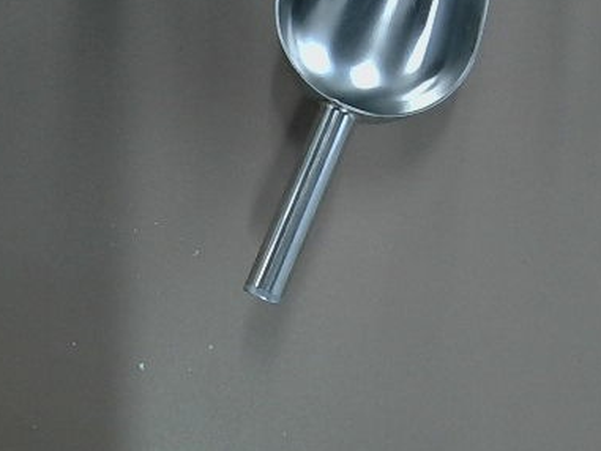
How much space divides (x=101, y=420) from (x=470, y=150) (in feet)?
0.779

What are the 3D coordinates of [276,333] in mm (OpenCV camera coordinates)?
(-12, 56, 380)

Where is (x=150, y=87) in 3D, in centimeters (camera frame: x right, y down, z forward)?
(-7.6, -7.0, 36.8)

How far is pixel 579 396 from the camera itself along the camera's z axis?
0.395 m

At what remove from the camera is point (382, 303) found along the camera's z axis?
1.258ft

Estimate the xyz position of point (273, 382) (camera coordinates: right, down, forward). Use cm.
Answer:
(-1.4, 8.2, 38.2)

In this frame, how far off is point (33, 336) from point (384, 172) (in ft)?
0.652

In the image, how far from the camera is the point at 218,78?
37.0cm

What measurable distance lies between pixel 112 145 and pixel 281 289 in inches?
4.68

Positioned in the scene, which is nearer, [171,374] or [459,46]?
[459,46]

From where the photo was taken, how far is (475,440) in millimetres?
392

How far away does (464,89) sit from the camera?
380mm

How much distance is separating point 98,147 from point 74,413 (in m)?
0.138

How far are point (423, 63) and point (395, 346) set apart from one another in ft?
0.478

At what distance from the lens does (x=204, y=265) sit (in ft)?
1.230

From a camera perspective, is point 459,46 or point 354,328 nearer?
point 459,46

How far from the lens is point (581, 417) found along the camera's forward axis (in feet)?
1.299

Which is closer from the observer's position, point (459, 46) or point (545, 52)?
point (459, 46)

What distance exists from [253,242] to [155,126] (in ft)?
0.252

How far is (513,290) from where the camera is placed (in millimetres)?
388

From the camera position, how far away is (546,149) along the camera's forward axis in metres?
0.385
